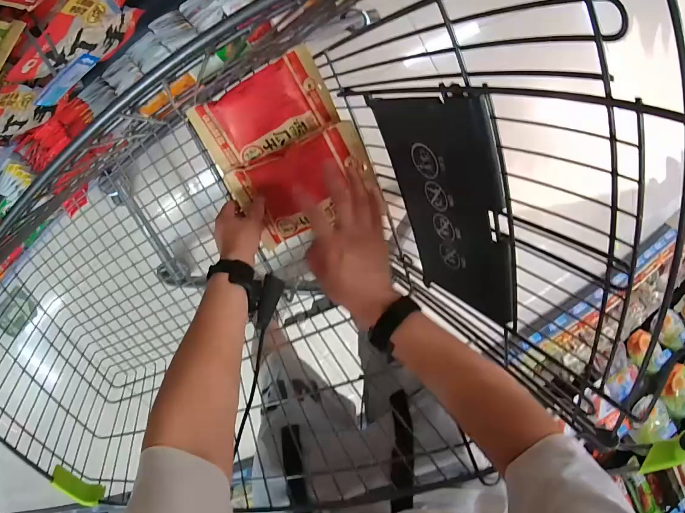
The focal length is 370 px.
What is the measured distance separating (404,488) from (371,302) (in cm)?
27.3

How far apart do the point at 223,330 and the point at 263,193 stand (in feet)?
0.778

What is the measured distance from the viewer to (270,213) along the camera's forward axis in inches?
21.95

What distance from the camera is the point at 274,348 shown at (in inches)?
25.23

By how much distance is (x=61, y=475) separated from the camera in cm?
38.8

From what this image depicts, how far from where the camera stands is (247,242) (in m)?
0.481

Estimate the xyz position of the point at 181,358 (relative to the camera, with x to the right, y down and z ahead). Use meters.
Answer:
(-0.161, 0.103, 0.340)

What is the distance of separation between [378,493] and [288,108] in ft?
1.856

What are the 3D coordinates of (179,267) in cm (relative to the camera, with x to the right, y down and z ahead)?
(-28.4, 1.7, 60.8)

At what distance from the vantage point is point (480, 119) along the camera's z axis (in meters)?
0.286

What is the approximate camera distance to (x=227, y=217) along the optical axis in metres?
0.514

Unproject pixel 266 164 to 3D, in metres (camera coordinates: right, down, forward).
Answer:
(-0.106, -0.135, 0.519)

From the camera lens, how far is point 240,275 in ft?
1.454

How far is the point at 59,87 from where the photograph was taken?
0.330m

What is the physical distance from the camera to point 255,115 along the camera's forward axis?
1.683ft

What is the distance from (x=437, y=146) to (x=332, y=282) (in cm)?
18.8

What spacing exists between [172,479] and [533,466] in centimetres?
30.1

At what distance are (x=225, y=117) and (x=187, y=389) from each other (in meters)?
0.387
